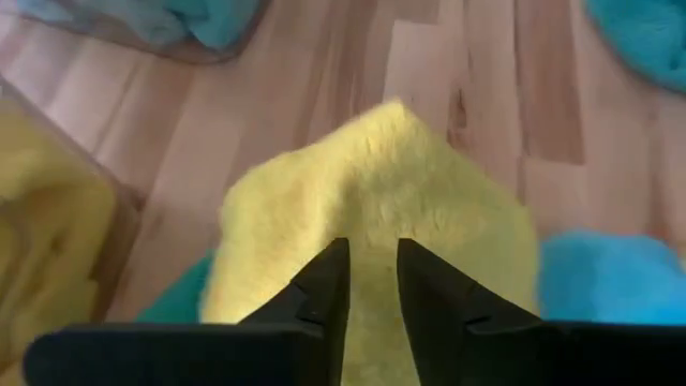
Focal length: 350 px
more distant of pixel <68, 109> / pixel <125, 232>: Pixel <68, 109>
camera-to-pixel <452, 246> distance: 0.132 m
viewer distance to pixel <112, 191>: 0.185 m
pixel <482, 164> distance from pixel <68, 109>: 0.283 m
